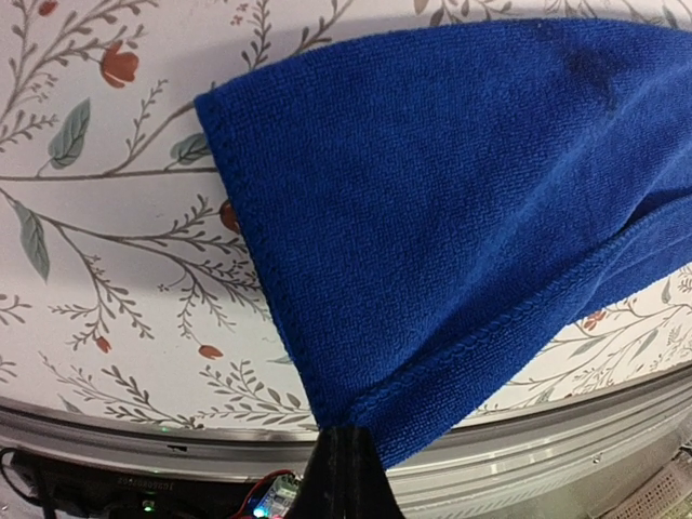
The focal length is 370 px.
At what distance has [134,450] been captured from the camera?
0.16 m

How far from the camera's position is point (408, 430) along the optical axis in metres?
0.12

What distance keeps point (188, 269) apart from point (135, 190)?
3.1cm

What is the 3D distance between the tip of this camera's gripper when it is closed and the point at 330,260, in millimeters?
52

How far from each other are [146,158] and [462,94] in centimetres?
9.3

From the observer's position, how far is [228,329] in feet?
0.41

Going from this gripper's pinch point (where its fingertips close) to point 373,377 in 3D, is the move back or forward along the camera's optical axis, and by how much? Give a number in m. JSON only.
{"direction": "forward", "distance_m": 0.025}

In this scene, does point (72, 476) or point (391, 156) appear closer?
point (391, 156)

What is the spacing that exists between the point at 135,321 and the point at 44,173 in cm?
6.1

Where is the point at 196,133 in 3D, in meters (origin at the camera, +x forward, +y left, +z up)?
(0.093, 0.041, 0.034)

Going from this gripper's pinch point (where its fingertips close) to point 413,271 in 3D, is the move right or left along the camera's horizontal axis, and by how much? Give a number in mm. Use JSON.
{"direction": "right", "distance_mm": 22}

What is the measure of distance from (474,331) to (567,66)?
0.329ft

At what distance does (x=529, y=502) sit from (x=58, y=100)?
483 mm

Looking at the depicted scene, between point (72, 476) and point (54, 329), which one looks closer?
point (54, 329)

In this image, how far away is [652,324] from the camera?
0.19 metres

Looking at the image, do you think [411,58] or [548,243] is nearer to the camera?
[411,58]

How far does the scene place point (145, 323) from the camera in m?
0.12

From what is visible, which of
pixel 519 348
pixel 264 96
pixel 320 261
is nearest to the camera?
pixel 264 96

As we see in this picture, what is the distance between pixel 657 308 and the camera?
18.1 cm

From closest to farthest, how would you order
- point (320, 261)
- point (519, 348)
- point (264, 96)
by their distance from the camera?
point (264, 96), point (320, 261), point (519, 348)

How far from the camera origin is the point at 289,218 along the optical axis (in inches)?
4.04

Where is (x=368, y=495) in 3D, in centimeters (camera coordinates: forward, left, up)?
(6.1, -0.5, -4.7)

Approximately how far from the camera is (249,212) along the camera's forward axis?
100 millimetres

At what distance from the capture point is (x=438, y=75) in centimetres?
9.2

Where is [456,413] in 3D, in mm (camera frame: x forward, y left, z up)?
(127, -43, -61)

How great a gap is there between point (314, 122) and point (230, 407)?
12.1 centimetres

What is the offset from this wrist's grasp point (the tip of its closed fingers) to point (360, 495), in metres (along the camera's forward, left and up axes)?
(-0.032, -0.003, 0.005)
